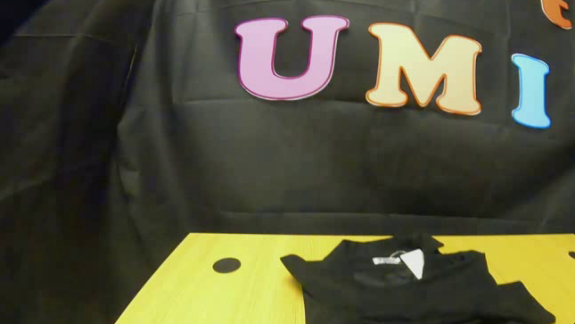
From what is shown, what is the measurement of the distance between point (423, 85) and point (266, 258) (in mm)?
587

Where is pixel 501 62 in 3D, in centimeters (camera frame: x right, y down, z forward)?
(55.1, -37.2, 58.8)

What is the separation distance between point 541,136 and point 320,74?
2.141ft

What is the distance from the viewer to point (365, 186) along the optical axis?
0.711 metres

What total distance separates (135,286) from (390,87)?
37.45 inches

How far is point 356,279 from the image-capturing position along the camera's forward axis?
0.365 meters

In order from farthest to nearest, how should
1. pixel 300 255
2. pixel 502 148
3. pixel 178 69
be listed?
pixel 178 69 → pixel 502 148 → pixel 300 255

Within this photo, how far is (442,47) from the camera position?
0.612 meters

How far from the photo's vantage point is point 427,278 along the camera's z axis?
1.097 feet

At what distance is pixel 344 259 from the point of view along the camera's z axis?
43.4cm

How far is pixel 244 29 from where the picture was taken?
2.394 ft

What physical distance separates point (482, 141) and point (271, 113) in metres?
0.561

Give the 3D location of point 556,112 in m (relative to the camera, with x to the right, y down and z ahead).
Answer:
(0.755, -0.240, 0.550)

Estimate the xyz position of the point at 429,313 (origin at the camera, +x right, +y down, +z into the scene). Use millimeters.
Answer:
(153, 187, 240)

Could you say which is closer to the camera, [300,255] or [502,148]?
[300,255]

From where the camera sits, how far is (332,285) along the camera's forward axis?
33.8 centimetres

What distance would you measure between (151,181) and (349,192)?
1.964 ft

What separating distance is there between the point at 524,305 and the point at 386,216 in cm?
49.1

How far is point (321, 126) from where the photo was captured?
2.348 ft

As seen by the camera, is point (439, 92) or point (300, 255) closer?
point (300, 255)

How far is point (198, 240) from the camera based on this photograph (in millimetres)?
568

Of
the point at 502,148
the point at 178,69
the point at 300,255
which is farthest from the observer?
the point at 178,69
